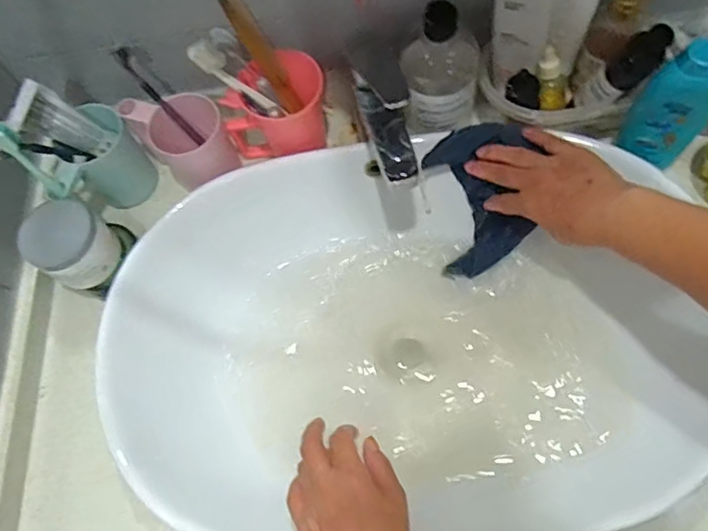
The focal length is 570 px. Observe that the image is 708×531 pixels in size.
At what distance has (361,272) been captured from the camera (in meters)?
0.643

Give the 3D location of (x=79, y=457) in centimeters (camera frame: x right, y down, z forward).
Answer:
(-27.8, 19.3, 57.7)

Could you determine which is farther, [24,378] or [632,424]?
[24,378]

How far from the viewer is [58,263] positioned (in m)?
0.539

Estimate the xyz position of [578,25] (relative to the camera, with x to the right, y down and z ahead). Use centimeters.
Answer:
(22.0, -23.4, 55.8)

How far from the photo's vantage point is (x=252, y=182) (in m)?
0.614

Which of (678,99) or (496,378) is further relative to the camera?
(496,378)

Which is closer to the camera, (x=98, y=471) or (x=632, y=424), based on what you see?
(x=632, y=424)

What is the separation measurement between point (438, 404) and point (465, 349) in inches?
2.66

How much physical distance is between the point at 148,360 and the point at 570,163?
1.413 ft

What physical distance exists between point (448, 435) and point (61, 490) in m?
0.384

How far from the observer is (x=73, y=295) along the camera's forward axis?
0.633m

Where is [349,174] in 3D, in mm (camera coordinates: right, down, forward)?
(-5, -102, 636)

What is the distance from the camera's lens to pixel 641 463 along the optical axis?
1.581ft

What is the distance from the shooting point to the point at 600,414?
52.6 centimetres

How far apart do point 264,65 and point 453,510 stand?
45.3 cm

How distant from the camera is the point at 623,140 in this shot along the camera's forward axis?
1.914 ft

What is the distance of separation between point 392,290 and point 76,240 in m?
0.327

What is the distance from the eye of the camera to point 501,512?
1.624ft

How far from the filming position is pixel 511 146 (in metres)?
0.559

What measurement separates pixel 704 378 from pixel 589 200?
0.706ft
